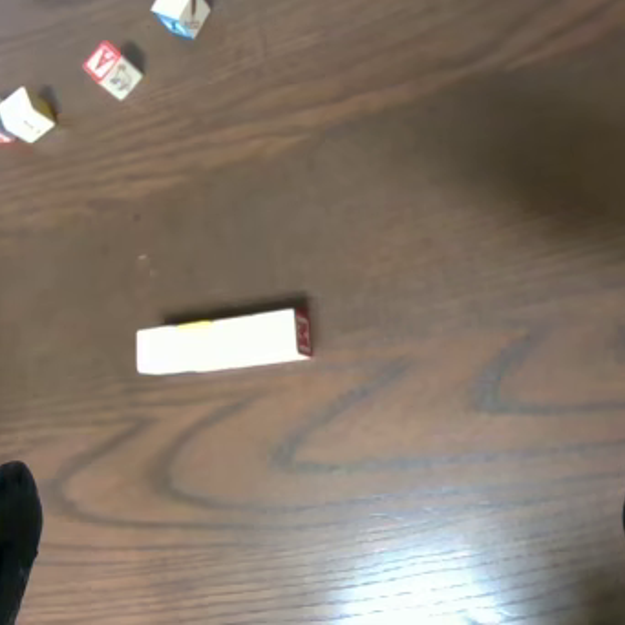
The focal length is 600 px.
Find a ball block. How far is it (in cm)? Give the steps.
Position in the image: (26, 114)
Edges: (9, 132), (41, 99)
Size in the image = √((41 - 9)² + (132 - 99)²) = 46 px
Actual size ≈ 3.9 cm
Depth = focal length × actual size / size in the image = 600 × 3.9 / 46 = 50.9 cm
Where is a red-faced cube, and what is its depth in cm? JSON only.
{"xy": [112, 70], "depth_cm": 48.2}
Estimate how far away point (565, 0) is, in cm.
39.8
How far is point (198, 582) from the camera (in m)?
0.40
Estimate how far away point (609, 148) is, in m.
0.37
